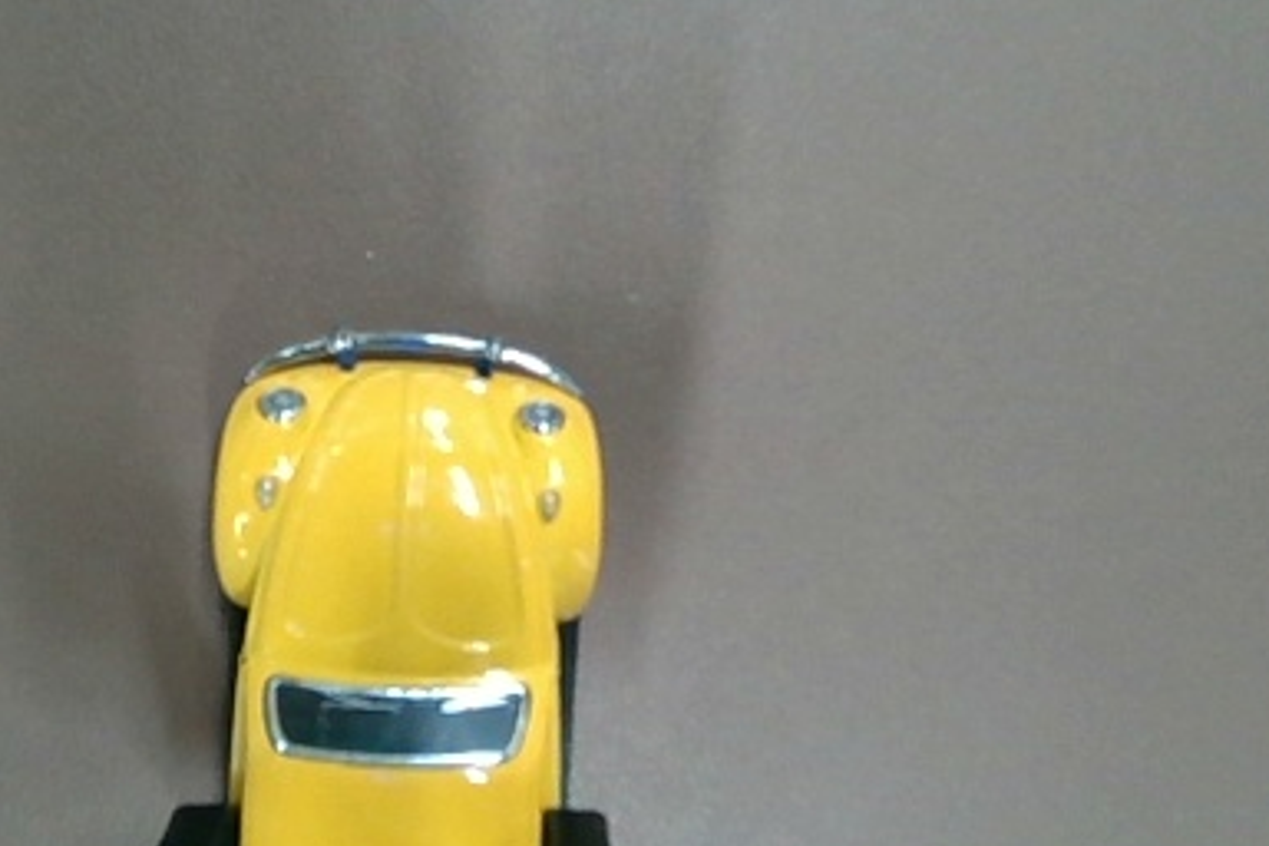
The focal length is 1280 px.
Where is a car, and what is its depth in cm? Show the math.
Position in the image: (404, 712)
Opposite edges: (232, 746), (566, 746)
Apparent size = 566 - 232 = 334 px
Actual size ≈ 3.9 cm
Distance = focal length * actual size / apparent size = 1280 * 3.9 / 334 = 14.9 cm
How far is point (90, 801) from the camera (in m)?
0.167
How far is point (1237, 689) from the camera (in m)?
0.181
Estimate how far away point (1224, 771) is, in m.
0.183
